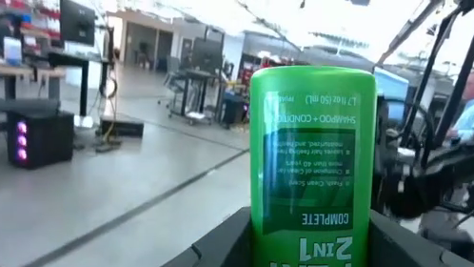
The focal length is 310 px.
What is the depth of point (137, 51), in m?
5.72
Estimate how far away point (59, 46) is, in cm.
354.4
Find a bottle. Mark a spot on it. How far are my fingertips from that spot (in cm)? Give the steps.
Where the fingertips would meet: pixel (306, 228), depth ~ 11.0 cm
Bottle: pixel (312, 100), depth ~ 8.3 cm
Ahead = object depth - fingertip depth = 8.3 - 11.0 = -2.7 cm
Right of the fingertips ~ -0.1 cm
Down from the fingertips ~ -3.9 cm
Distance = sqrt(ahead**2 + right**2 + down**2) = sqrt((-2.7)**2 + (-0.1)**2 + (-3.9)**2) = 4.7 cm
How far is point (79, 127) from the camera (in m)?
3.82
